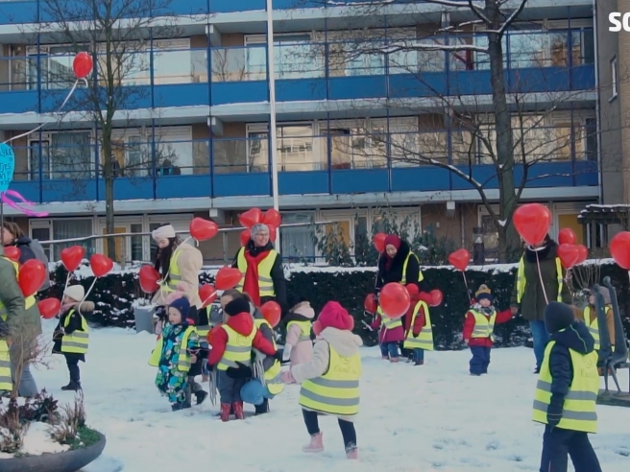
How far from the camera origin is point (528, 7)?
28133 millimetres

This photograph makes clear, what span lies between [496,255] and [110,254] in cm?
1208

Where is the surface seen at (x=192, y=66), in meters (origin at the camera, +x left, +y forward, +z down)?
(3.70, 29.64, -5.12)

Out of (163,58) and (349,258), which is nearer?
(349,258)

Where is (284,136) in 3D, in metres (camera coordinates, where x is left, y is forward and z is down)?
(0.92, 29.77, -3.01)

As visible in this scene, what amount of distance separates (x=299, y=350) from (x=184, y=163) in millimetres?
23148

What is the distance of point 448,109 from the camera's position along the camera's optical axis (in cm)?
2157

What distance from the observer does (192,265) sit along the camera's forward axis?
407 inches

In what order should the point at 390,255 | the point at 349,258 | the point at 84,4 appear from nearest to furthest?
the point at 390,255
the point at 349,258
the point at 84,4

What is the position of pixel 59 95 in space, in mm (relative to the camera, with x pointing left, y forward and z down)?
(7548, 28891, -4149)

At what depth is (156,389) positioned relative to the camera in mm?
11394

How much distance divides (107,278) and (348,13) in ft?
39.5

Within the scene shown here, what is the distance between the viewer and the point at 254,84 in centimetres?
2886

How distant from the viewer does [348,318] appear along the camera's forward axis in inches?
307

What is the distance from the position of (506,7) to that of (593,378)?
2263cm

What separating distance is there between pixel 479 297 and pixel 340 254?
15.9ft

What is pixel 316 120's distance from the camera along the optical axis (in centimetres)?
2975

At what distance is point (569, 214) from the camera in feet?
95.1

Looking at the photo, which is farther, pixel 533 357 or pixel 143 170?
pixel 143 170

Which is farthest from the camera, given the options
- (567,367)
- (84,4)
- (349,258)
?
(84,4)

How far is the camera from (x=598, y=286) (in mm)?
10557

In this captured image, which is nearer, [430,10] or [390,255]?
[390,255]

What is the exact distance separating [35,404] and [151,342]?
377 inches
